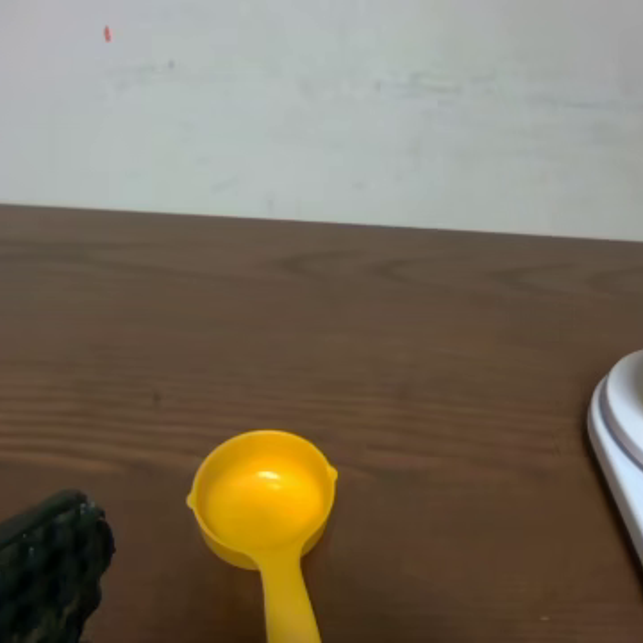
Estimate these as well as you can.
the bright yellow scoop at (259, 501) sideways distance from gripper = 6.2cm to the left
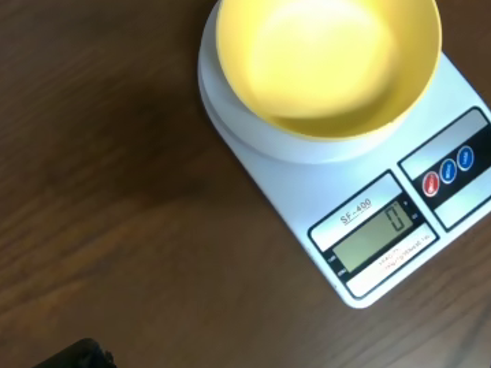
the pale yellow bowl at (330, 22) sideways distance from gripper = 1.7cm to the right
